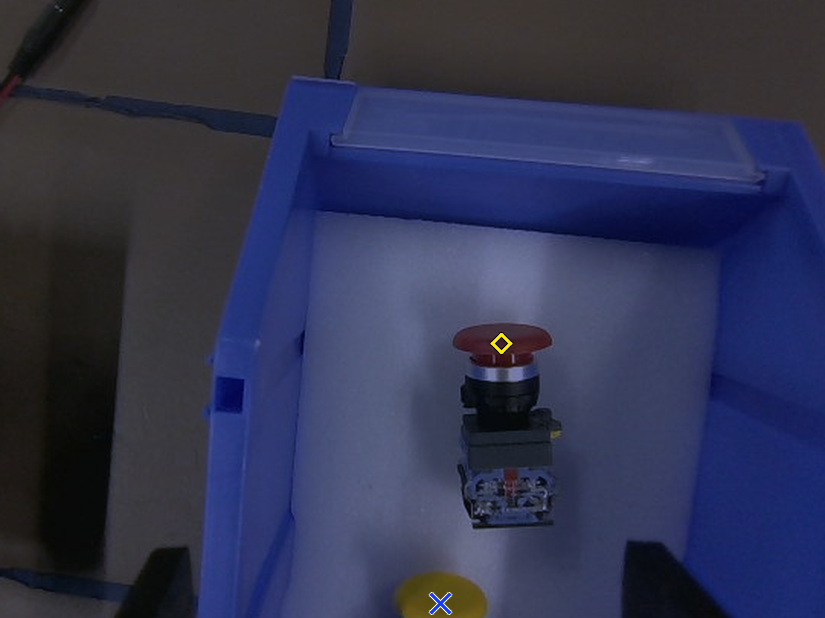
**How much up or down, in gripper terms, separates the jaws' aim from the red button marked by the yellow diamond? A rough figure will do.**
3 centimetres up

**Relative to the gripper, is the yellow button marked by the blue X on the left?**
nope

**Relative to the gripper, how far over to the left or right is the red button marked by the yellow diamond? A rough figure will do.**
5 centimetres right

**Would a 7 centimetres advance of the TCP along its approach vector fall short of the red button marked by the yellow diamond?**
yep

